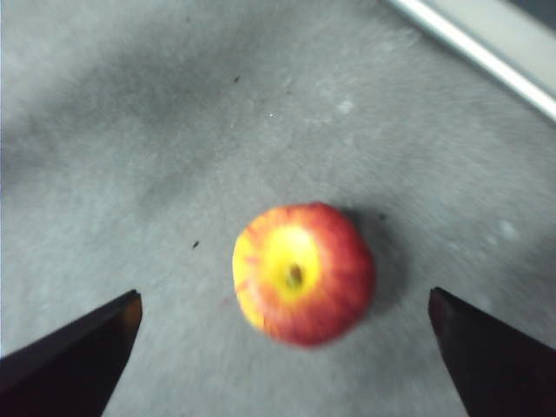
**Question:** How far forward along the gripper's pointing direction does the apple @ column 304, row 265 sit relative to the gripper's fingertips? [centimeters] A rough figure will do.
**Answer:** 5 cm.

